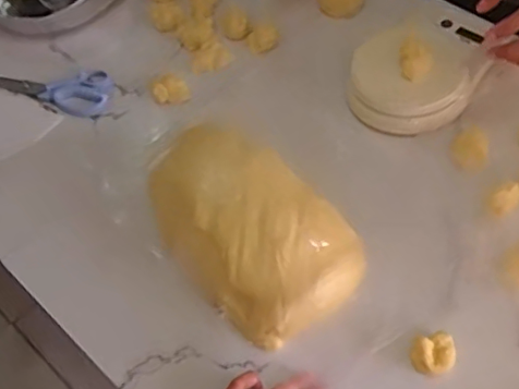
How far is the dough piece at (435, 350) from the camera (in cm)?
52.7
